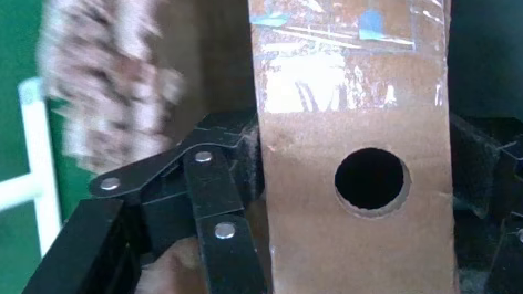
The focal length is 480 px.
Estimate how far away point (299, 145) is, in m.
0.138
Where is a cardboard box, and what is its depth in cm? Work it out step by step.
Location: (351, 90)
Endpoints: (254, 76), (446, 69)
Span in the image = sqrt((446 - 254)**2 + (76 - 69)**2) = 192 px
Actual span ~ 5.4 cm
Distance from the camera = focal length * actual span / span in the image = 480 * 5.4 / 192 = 13.5 cm
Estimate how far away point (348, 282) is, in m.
0.138
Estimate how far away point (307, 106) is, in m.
0.137
